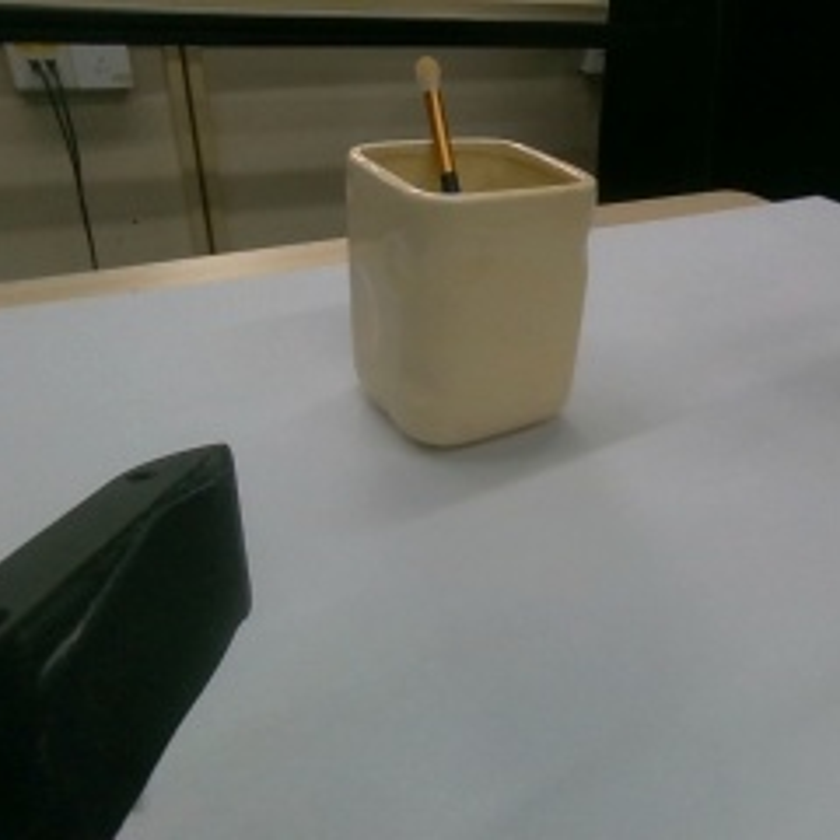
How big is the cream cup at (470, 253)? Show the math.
Actual span ≈ 13.5 cm
Edge pixels: (470, 141), (470, 442)
Span in the image = 442 - 141 = 301 px
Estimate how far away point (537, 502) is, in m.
0.297
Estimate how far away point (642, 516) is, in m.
0.296
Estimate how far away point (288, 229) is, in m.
1.572
